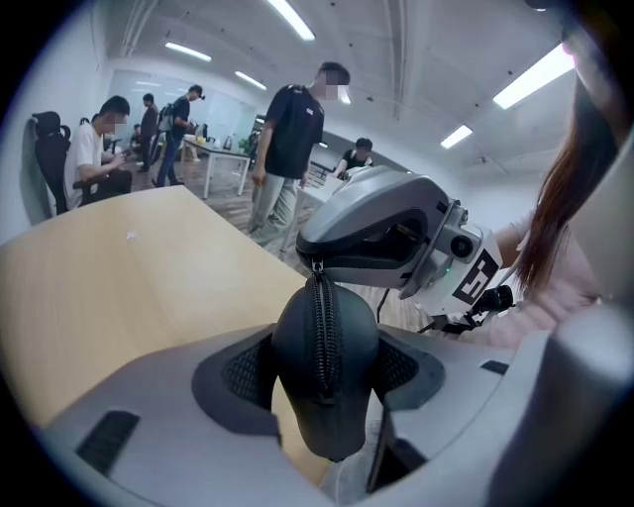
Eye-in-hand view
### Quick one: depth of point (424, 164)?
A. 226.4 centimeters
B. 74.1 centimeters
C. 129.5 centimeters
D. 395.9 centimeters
D

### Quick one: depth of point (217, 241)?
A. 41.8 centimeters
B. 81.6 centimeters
A

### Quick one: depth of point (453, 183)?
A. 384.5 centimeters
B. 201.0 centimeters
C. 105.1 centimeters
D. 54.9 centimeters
A

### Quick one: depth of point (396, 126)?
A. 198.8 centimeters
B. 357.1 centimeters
B

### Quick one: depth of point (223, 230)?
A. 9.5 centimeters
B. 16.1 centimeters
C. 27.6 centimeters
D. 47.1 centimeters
D

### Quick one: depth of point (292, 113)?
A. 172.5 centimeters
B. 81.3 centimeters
B

